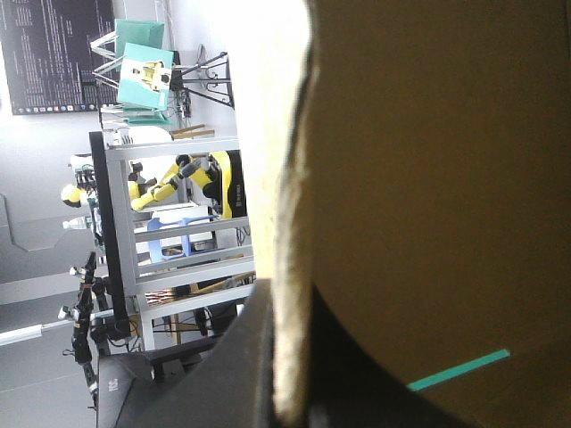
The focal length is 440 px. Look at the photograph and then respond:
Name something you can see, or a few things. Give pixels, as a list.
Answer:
- thin teal-green strip (459, 369)

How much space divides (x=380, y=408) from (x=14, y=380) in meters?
4.677

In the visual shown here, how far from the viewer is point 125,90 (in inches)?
133.60

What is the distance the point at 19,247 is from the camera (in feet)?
15.694

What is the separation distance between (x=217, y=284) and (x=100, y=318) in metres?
0.855

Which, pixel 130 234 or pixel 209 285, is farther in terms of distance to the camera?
pixel 209 285

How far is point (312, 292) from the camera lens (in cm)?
10.4

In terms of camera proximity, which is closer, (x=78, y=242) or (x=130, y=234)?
(x=130, y=234)

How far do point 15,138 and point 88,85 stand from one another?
1671 mm

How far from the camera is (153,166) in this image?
16.084 feet

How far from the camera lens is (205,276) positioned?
2.407m

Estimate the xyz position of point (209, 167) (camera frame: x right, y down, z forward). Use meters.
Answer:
(-0.780, -0.265, 4.739)

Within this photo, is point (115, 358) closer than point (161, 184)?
Yes

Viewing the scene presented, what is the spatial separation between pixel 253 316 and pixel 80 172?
3.658 metres

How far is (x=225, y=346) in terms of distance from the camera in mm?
82

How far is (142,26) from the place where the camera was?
11.052 ft

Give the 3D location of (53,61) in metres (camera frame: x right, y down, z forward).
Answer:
(-2.509, -1.438, 4.894)

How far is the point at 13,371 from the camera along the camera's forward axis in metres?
3.899
